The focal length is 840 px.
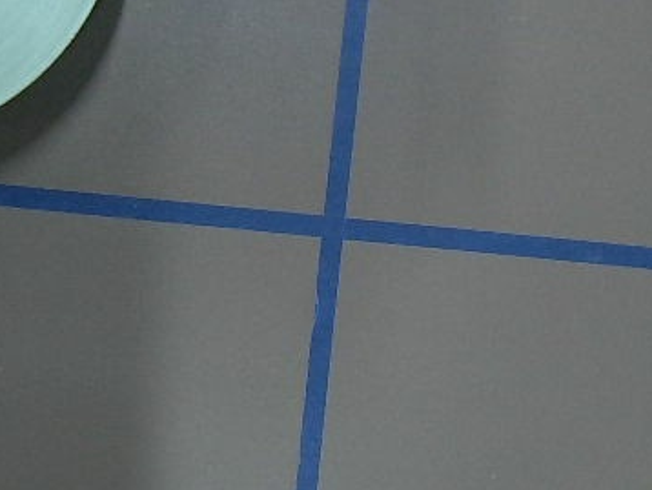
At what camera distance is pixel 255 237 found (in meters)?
0.406

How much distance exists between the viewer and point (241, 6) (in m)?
0.410

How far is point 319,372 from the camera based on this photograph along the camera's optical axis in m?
0.407

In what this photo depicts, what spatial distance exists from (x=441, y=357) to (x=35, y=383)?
0.198 meters

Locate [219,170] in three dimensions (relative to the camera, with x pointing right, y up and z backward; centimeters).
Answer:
(-5.1, 3.6, -40.6)

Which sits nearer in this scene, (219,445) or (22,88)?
(22,88)

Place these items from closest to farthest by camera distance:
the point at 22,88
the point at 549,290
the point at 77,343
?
the point at 22,88
the point at 77,343
the point at 549,290

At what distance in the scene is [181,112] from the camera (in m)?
0.405

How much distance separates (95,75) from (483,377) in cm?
23.8

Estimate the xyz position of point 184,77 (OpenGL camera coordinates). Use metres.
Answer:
(-0.068, 0.080, -0.406)

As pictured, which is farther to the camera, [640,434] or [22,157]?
[640,434]

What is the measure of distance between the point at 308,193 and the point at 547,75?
12.9cm

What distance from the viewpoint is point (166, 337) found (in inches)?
15.73

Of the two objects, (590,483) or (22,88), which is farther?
(590,483)

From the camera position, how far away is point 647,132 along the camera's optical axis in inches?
16.86

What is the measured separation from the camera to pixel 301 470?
40.4 cm

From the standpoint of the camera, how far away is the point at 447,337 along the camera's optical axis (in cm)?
41.4

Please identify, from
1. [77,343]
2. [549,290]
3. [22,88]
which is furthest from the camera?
[549,290]

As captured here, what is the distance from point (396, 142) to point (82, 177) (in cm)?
15.2

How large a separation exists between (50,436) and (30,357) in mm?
39

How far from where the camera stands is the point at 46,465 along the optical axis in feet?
1.282

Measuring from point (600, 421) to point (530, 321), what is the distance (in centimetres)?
6.0

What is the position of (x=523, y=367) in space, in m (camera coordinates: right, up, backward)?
(0.096, -0.060, -0.417)
